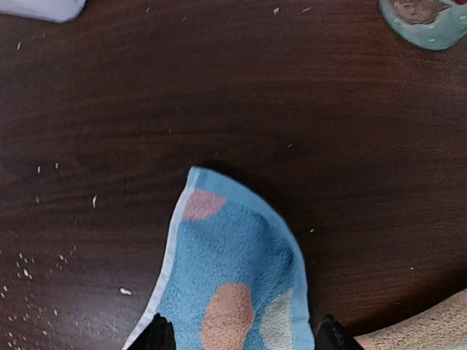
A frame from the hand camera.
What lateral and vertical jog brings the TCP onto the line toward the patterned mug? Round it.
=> 12 cm right, 13 cm up
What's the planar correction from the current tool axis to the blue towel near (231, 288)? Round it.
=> 1 cm left, 4 cm down
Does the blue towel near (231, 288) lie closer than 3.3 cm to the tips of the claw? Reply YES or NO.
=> NO
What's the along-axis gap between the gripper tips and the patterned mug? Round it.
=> 10 cm
